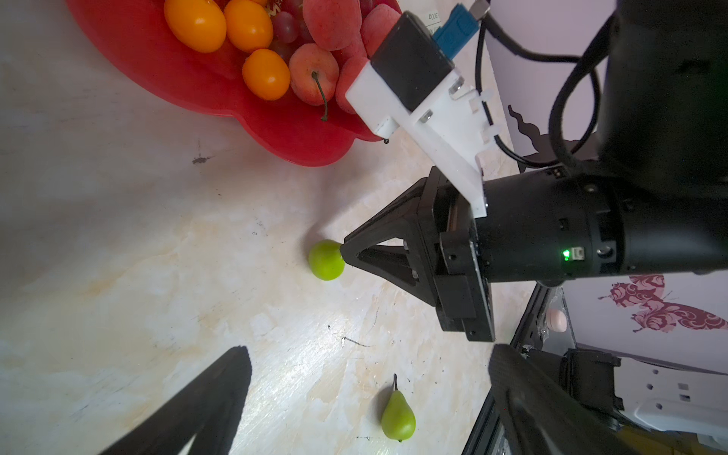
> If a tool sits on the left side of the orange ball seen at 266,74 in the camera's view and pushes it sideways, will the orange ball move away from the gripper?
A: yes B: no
B: no
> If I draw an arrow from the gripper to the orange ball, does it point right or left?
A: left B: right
A: left
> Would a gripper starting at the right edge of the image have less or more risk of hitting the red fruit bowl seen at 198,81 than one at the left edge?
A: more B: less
B: less
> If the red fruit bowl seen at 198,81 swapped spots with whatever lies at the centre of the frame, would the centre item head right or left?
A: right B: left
B: left
